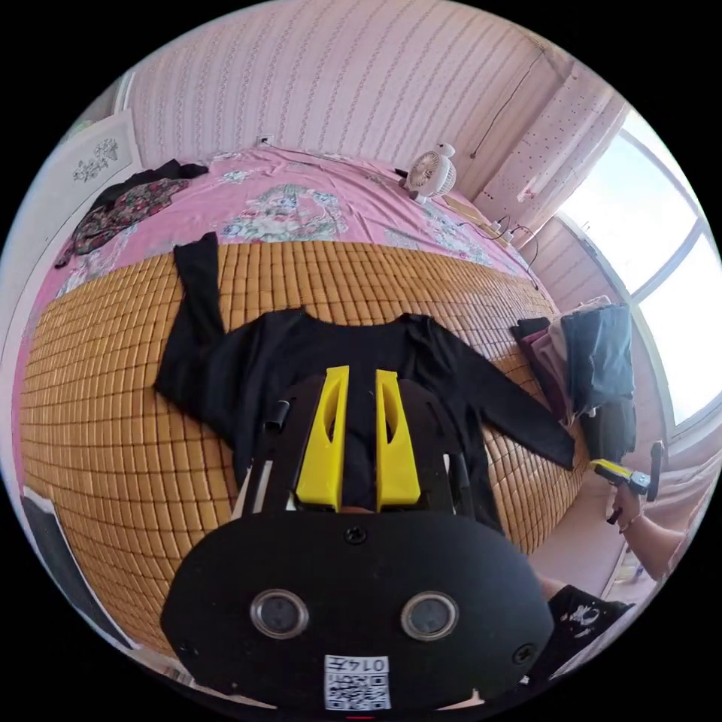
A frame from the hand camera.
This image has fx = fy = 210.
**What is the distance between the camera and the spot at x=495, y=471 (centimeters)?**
around 30.5 cm

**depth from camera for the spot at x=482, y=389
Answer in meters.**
around 0.362 m

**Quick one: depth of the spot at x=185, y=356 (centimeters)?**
around 21.9 cm

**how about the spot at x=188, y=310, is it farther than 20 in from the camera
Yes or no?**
no

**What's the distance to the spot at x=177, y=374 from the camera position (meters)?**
around 0.201 m

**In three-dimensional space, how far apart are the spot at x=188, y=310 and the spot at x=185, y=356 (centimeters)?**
around 9.2 cm

